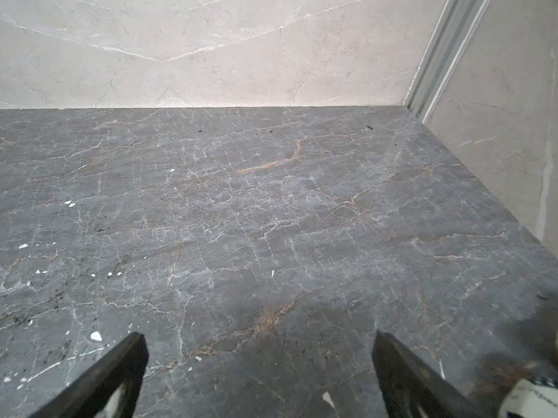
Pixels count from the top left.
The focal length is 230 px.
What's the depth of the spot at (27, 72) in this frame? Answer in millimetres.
352 millimetres
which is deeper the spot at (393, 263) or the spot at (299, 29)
The spot at (299, 29)
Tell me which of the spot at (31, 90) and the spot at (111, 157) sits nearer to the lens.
The spot at (111, 157)
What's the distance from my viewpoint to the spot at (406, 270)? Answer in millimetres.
208 millimetres
